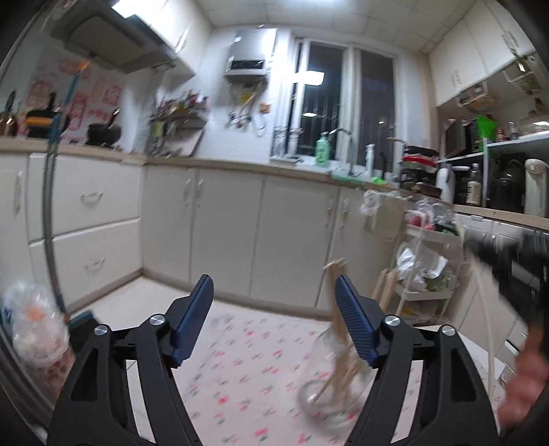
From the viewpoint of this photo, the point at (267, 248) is 107 cm away.
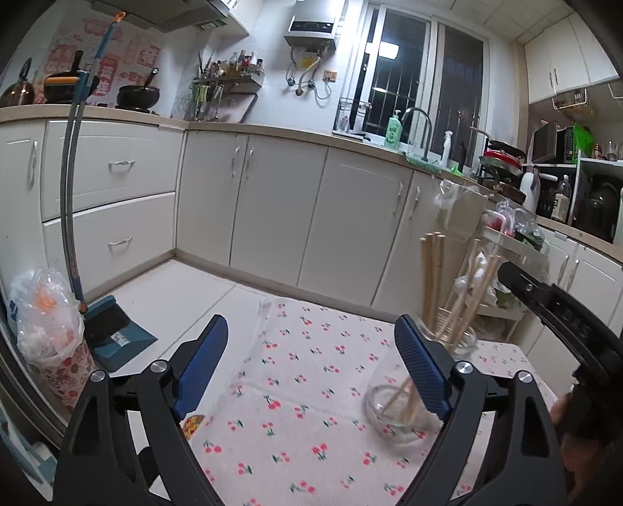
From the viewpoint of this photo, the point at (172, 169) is 103 cm away.
